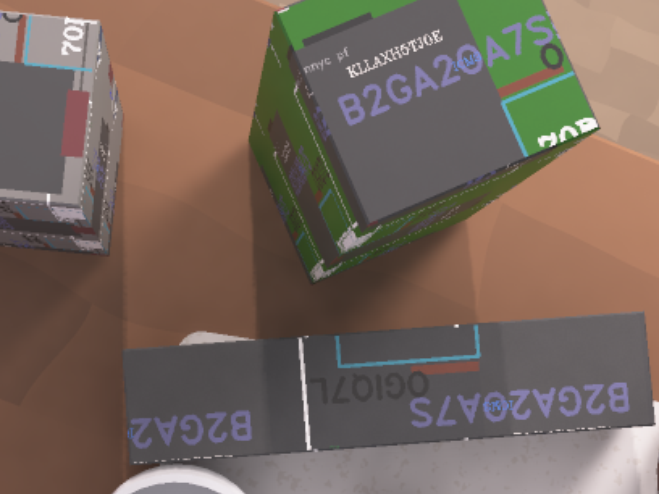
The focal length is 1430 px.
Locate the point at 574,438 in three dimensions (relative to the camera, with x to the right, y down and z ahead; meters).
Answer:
(0.103, 0.081, 0.609)

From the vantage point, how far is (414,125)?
1.347 ft

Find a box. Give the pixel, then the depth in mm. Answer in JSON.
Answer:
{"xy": [412, 99], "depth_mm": 411}

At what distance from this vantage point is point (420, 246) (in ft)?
2.015

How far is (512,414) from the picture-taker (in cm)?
56.7

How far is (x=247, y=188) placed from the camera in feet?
2.002

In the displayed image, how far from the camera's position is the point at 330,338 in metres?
0.563

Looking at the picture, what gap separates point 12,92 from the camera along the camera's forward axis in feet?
1.479

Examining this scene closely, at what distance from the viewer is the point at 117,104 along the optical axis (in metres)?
0.563

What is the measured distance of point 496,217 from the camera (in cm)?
61.9
